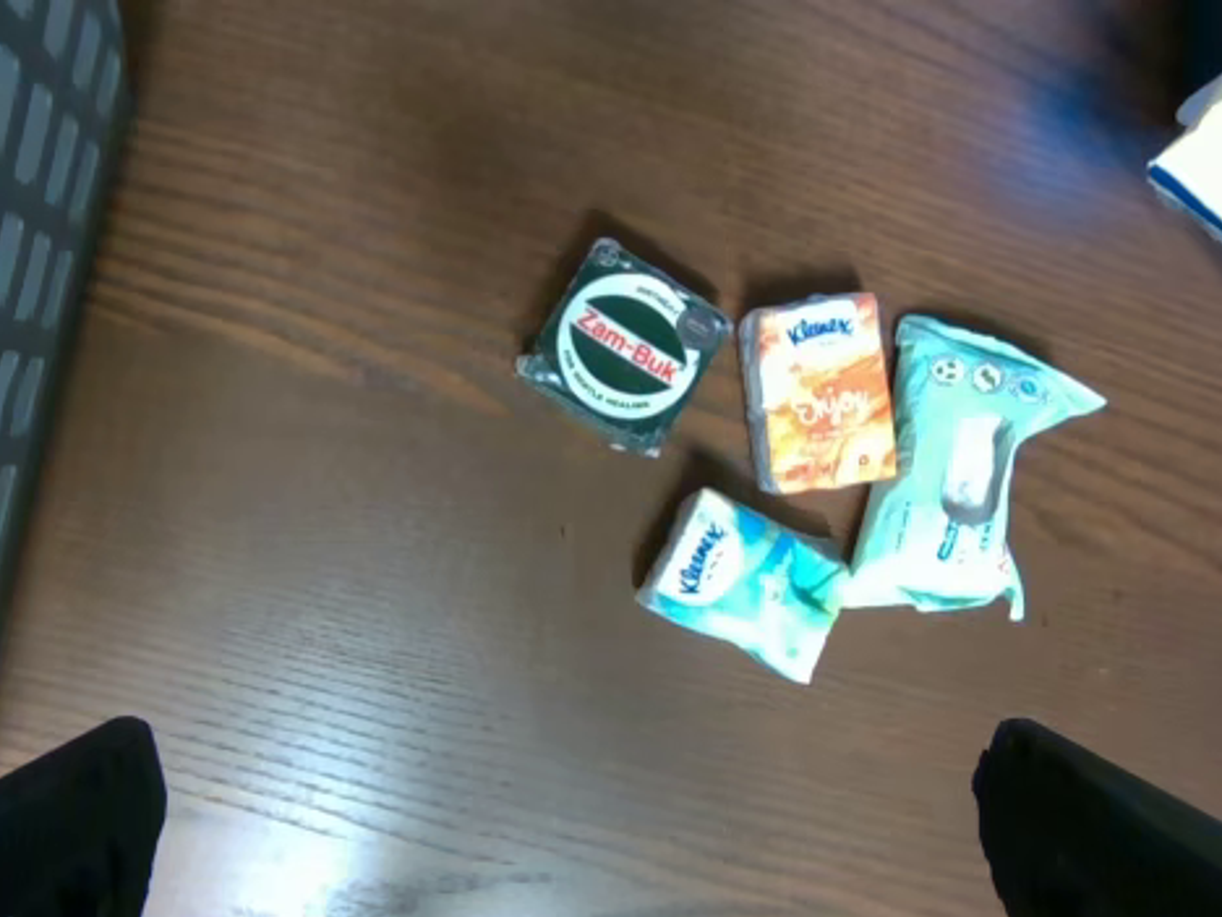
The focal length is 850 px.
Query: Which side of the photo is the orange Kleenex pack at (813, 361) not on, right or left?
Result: left
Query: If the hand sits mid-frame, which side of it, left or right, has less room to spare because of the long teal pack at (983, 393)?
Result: right
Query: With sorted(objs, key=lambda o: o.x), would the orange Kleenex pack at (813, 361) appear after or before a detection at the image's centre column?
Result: after
